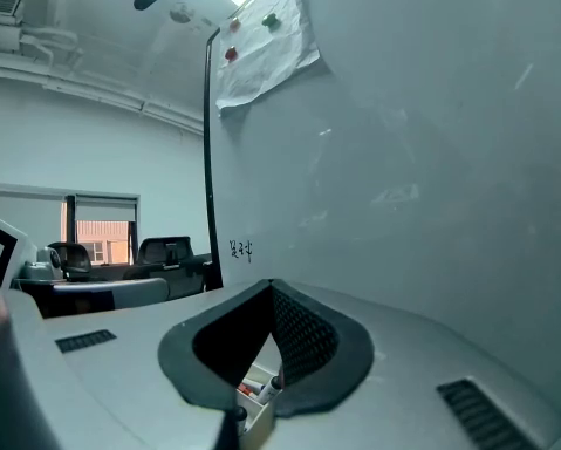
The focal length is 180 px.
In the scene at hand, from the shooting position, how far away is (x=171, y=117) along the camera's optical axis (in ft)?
5.955

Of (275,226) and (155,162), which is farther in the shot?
(155,162)

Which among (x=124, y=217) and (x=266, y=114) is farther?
(x=124, y=217)

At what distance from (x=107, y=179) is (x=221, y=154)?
2.265 meters

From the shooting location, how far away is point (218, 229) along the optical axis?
0.277 m

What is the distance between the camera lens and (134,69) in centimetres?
125.5

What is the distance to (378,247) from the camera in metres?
0.143

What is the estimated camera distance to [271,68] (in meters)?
0.186

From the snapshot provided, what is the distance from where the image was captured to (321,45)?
0.465 feet

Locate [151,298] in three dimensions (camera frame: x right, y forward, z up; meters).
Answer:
(-0.125, 0.148, -0.077)

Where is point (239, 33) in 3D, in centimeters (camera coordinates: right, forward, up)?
(-7.8, 22.1, 37.5)

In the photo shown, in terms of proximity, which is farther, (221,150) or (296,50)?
(221,150)

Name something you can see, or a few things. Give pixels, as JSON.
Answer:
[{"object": "tray", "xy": [251, 390]}]

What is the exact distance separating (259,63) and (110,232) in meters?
2.420

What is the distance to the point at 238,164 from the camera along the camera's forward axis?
238mm

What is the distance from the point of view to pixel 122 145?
60.91 inches

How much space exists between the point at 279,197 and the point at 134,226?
94.87 inches

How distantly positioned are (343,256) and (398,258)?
0.159 ft
